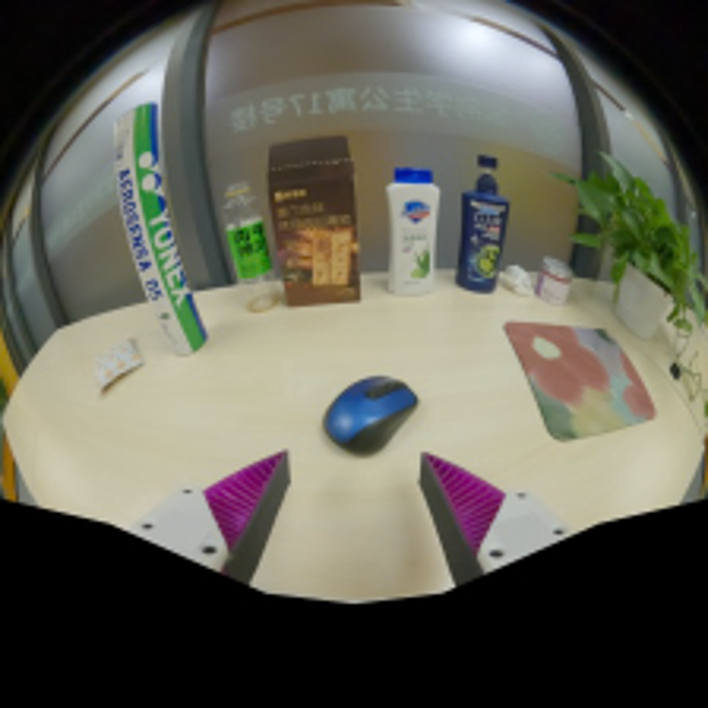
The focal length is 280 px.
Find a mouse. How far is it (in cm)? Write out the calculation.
Pixel: (368, 415)
Endpoints: (346, 390), (390, 435)
Size in pixels = √((390 − 346)² + (435 − 390)²) = 63 px
True size ≈ 5.4 cm
Distance from the camera = focal length × true size / size in pixels = 280 × 5.4 / 63 = 24.0 cm
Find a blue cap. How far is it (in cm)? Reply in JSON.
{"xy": [409, 175], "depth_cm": 32.0}
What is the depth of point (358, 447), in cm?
21.6
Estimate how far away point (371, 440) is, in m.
0.21
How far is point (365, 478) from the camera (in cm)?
21.3
